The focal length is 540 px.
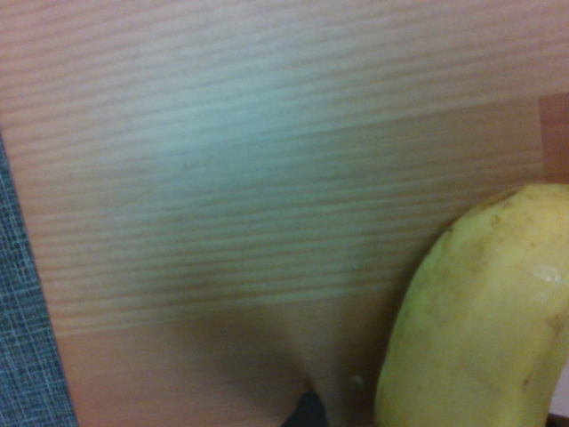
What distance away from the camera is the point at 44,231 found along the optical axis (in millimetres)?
152

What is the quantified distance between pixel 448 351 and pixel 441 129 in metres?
0.057

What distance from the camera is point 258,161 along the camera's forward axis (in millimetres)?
146

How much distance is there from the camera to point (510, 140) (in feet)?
0.463

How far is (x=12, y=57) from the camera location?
0.145 meters

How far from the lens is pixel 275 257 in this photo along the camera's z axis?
15.0cm

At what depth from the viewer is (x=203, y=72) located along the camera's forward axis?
0.143 m

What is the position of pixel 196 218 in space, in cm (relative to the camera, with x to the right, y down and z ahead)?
(-2.5, 0.3, 14.9)

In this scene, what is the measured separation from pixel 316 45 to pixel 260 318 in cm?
7.6

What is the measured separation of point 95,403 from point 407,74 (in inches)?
5.05

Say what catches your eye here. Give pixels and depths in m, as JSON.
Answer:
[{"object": "banana", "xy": [479, 328], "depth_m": 0.115}]

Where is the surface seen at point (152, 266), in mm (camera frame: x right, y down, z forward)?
(-37, 16, 152)

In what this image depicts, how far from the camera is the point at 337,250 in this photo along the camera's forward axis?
14.8 centimetres

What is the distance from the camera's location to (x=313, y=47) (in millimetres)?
141

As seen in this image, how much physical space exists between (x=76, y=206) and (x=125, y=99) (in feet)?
0.109
